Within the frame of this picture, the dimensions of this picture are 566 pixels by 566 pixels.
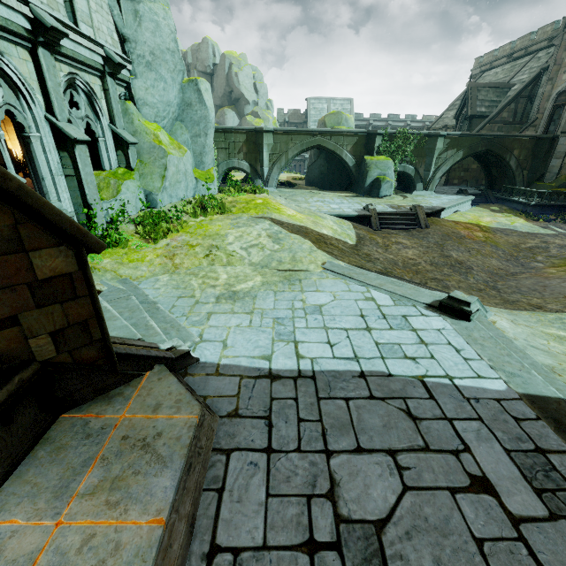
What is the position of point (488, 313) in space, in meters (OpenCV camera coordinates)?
(5.71, 0.85, 7.86)

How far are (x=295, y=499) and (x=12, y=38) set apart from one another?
36.5ft

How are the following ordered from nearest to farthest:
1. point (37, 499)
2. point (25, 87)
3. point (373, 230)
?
point (37, 499), point (25, 87), point (373, 230)

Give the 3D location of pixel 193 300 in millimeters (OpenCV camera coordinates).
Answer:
(-2178, 418, 6867)

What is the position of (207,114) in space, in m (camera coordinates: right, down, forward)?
(-3.78, -8.42, 14.15)

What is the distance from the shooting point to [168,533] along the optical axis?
8.42 ft

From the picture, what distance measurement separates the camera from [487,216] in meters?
22.3

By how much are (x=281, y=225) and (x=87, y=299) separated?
8774mm

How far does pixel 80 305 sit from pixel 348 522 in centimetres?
374

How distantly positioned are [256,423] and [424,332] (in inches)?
154

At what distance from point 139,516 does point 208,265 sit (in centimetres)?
691

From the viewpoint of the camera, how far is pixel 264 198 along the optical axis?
48.8ft

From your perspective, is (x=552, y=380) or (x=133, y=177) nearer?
(x=552, y=380)

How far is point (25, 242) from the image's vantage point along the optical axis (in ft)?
9.23

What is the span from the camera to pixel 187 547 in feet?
8.52

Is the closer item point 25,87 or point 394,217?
point 25,87

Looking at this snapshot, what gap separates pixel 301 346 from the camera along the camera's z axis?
534cm

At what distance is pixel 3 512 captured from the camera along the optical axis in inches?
102

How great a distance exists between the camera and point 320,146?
23969 millimetres

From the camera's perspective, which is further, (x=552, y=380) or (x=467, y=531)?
(x=552, y=380)

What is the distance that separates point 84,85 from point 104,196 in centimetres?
356

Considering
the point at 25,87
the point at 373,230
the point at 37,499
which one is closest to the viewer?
the point at 37,499

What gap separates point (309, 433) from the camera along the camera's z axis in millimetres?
3691
